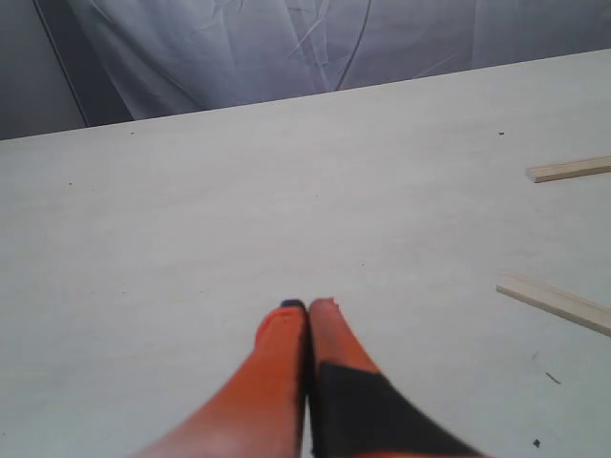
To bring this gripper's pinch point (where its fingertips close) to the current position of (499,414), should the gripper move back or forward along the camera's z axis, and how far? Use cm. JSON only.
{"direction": "forward", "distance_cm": 14.6}

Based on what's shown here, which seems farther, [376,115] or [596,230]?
[376,115]

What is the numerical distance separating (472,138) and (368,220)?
0.18 meters

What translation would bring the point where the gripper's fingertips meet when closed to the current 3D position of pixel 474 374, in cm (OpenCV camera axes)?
(10.3, 7.0, 16.9)

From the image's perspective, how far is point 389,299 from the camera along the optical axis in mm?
346

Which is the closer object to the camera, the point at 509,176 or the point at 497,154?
the point at 509,176

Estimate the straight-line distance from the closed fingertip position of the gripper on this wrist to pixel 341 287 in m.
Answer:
0.24

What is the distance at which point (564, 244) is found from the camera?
37.0 cm

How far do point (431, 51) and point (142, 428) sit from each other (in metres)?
0.72

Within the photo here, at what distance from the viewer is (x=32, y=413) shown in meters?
0.30

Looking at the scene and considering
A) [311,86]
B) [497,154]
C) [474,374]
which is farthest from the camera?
[311,86]

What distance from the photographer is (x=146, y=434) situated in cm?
28.3

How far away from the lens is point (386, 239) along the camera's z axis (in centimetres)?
40.2

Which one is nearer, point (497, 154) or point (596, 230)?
point (596, 230)

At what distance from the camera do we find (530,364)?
0.950ft

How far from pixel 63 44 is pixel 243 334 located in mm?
842

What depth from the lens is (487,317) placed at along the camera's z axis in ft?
1.06

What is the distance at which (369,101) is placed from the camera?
639 millimetres

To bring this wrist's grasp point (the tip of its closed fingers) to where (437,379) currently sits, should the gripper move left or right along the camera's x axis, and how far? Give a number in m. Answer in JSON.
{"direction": "right", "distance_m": 0.080}

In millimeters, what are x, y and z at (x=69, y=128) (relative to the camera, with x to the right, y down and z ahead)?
(-501, -170, 1013)

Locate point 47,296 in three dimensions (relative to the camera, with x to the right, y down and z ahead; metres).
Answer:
(-0.214, 0.074, 0.396)

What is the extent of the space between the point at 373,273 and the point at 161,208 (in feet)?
0.78

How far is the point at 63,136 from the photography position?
0.66 metres

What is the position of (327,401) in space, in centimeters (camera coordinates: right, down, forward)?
(0.4, 3.0, 7.4)

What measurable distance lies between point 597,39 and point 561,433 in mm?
765

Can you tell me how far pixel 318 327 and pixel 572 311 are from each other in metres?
0.28

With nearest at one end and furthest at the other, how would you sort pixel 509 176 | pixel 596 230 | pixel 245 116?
pixel 596 230
pixel 509 176
pixel 245 116
